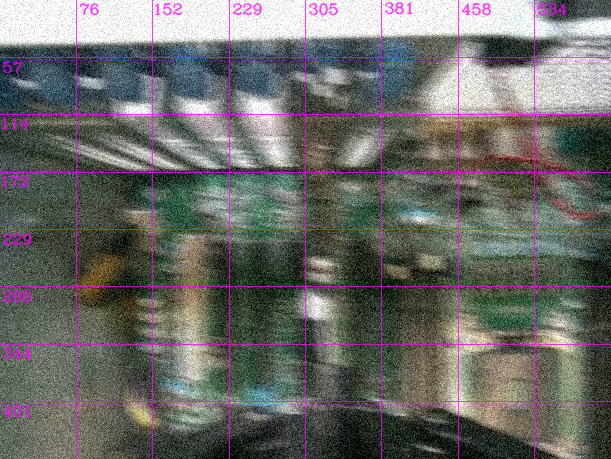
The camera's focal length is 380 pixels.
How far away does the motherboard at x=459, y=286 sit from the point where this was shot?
Roughly 9.2 inches
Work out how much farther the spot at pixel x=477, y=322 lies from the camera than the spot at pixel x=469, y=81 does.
Roughly 3.3 inches
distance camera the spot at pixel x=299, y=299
Roughly 9.2 inches
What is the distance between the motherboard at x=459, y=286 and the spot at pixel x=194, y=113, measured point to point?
Roughly 7.3 inches
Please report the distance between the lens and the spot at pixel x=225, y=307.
Roughly 9.2 inches
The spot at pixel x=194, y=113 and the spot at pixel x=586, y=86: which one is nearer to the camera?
The spot at pixel x=194, y=113
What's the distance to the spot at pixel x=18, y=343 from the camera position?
Roughly 5.7 inches
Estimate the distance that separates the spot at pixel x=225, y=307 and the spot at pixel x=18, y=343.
Roughly 4.3 inches
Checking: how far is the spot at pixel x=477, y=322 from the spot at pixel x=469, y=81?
Roughly 5.9 inches
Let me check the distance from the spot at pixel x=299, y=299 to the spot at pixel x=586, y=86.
Roughly 7.0 inches
